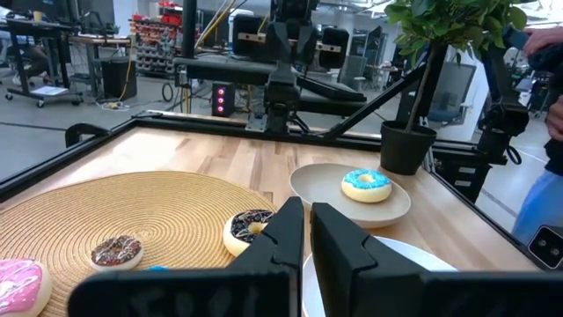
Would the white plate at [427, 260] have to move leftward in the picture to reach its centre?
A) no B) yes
B
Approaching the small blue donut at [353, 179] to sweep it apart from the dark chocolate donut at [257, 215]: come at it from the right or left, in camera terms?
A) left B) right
A
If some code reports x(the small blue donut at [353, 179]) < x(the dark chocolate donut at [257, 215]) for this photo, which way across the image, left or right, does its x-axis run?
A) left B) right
A
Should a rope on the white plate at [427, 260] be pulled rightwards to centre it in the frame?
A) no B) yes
A
